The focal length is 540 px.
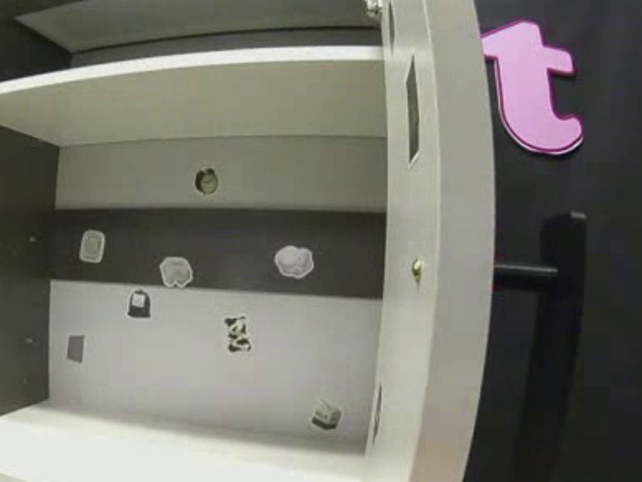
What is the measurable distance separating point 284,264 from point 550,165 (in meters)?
0.457

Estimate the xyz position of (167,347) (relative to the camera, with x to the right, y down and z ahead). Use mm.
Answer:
(-198, 157, 653)

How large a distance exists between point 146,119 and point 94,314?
31.2cm

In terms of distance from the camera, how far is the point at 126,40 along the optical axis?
0.647 meters

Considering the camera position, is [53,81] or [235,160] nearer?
[53,81]

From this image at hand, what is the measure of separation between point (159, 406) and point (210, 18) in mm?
582

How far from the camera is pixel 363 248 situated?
64.5cm

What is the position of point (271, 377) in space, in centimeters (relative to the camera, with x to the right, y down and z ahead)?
(-5.9, 19.5, 64.6)

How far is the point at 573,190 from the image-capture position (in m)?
0.756

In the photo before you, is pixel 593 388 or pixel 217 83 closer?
pixel 217 83

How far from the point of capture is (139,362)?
65.4 centimetres

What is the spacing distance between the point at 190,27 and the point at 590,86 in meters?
0.639

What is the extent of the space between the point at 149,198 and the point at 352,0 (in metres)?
0.384

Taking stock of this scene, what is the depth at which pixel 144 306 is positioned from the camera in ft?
2.158

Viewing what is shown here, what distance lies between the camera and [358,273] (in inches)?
25.37

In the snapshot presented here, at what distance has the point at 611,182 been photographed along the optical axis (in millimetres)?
749

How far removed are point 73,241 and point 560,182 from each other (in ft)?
2.385

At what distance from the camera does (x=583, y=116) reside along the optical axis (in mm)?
773

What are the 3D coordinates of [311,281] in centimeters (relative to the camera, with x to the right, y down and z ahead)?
(-1.2, 5.6, 64.8)

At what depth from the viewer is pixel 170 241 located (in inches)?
25.94

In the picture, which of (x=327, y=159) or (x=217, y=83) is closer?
(x=217, y=83)
